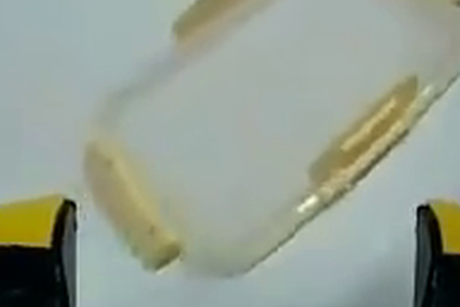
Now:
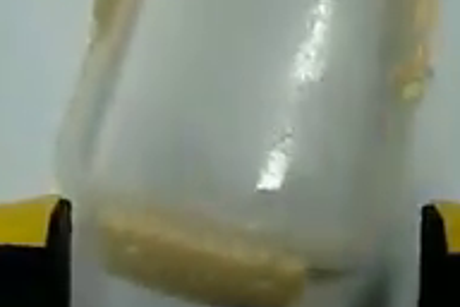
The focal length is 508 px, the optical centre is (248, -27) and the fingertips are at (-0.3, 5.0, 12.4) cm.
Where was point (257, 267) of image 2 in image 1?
[150, 223]
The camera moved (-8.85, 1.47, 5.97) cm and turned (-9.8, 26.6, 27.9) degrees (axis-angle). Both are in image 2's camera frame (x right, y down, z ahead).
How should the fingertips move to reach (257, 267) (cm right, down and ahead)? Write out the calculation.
Match in image 1: (150, 223)
Lens distortion: significant, but it mostly cancels in the depth
With the camera's turn undone = (150, 223) rotated by (9.8, -26.6, -27.9) degrees = (22, 230)
Shift in x = 22 - 257 = -235 px
Pixels from centre = 22 - 248 = -226 px
Depth = (focal length * move right - pixels from centre * move ahead) / shift = (508 * (-8.85) - (-226) * 5.97) / (-235) = (-4495.8 - (-1349.22)) / (-235) = -3146.58 / (-235) = 13.4 cm
Right of the camera ≈ 0.3 cm
Down from the camera ≈ 8.8 cm
From the fingertips = (right, down, depth) - fingertips = (0.3, 8.8, 13.4) - (-0.3, 5.0, 12.4) = (0.6, 3.8, 1.0) cm
Would the fingertips close on that exact spot? no
